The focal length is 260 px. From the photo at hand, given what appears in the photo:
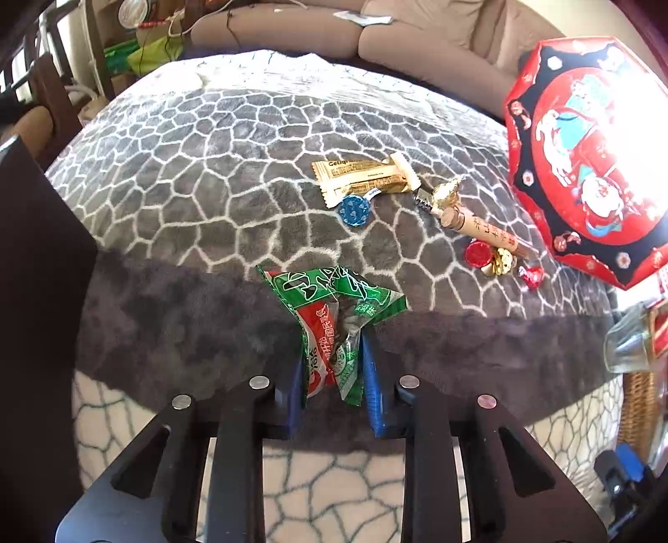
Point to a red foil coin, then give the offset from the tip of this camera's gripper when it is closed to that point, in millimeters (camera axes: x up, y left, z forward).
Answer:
(478,254), offset (46, -115, 50)

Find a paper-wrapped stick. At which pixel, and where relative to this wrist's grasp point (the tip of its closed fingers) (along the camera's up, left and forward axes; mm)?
(484, 228), offset (66, -117, 42)

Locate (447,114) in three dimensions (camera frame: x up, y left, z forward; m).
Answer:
(0.225, -0.167, 0.299)

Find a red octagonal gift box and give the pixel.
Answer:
(585, 158)

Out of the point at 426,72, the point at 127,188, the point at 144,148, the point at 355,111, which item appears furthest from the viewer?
the point at 426,72

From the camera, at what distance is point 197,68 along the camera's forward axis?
0.896ft

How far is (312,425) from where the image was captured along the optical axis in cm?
12.2

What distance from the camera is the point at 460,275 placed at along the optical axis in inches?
7.07

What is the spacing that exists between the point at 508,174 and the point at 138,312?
0.391 meters

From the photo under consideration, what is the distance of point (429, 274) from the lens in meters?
0.175

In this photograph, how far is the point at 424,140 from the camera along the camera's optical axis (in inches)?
9.88

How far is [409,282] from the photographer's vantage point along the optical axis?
6.69 inches

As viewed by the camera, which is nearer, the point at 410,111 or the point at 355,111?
the point at 355,111

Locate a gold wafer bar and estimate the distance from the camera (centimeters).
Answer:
[363,178], 18.5 centimeters

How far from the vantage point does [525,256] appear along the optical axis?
0.197 metres

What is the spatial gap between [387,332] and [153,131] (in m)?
0.299

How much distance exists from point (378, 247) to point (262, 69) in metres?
0.322

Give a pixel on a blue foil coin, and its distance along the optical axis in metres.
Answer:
(354, 211), 0.175 metres

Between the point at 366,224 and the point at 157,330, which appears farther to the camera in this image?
the point at 366,224

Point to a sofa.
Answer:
[417, 46]

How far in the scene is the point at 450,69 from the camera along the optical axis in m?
0.592

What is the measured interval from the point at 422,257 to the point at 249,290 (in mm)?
121

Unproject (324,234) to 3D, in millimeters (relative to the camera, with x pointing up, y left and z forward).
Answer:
(24, 6, 175)
